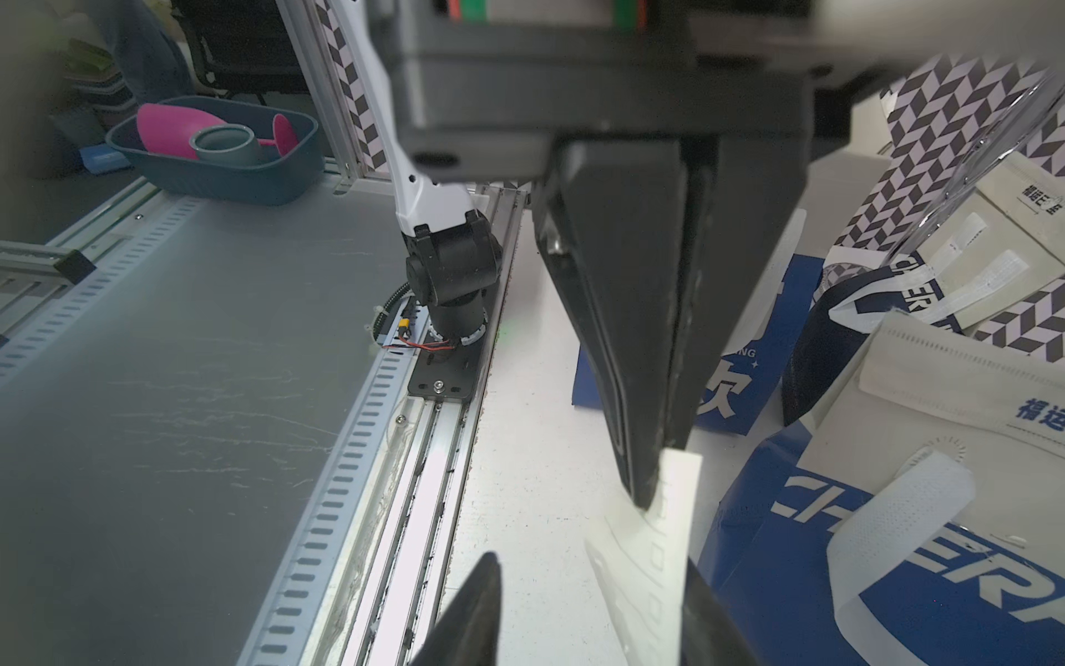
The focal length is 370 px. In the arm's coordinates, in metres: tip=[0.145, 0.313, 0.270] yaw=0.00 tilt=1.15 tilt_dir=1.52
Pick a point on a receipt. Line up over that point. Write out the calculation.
Receipt: at (652, 576)
Going straight down, the gripper lands at: (519, 634)
Gap right in the picture: about 0.017 m
Gap up in the picture: about -0.005 m (as if seen from straight overhead; perspective puts the point's pixel above the landing spot)
Picture right, in the arm's axes = (cos(yaw), sin(yaw)) = (cos(0.00), sin(0.00)) = (1.000, 0.000)
Picture up, in the arm's axes = (-sin(yaw), cos(yaw)) = (0.000, 1.000)
Move = gap right * picture right + gap up * picture up = 0.017 * (1.000, 0.000) + (-0.005) * (0.000, 1.000) = (0.017, -0.005) m
Goal = tip + move = (0.145, 0.313) + (0.017, -0.005) = (0.162, 0.308) m
Length of the move = sqrt(0.017^2 + (-0.005)^2) = 0.018 m
Lined up to begin with (within 0.02 m)? 0.018 < 0.02, so yes
